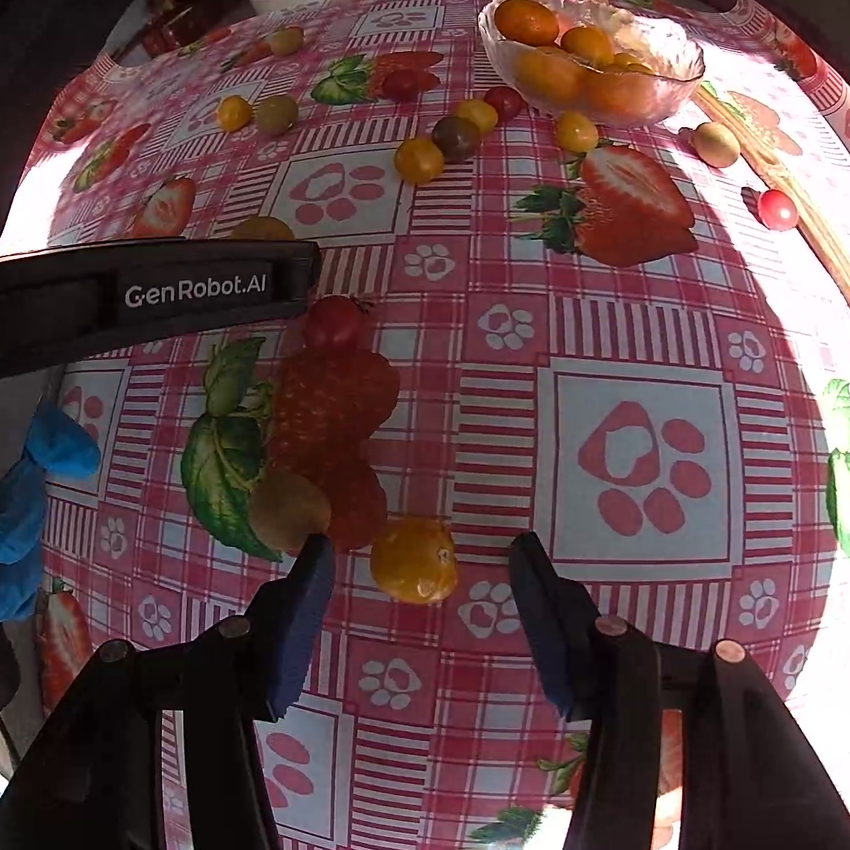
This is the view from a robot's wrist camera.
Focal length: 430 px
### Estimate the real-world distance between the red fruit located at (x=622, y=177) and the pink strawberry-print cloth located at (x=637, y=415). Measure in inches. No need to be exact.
Just about 5in.

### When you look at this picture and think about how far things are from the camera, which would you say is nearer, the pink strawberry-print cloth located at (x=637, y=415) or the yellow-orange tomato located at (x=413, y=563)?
That would be the yellow-orange tomato.

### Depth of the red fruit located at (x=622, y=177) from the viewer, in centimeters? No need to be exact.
I'd say 16cm.

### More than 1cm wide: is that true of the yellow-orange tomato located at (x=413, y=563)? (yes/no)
yes

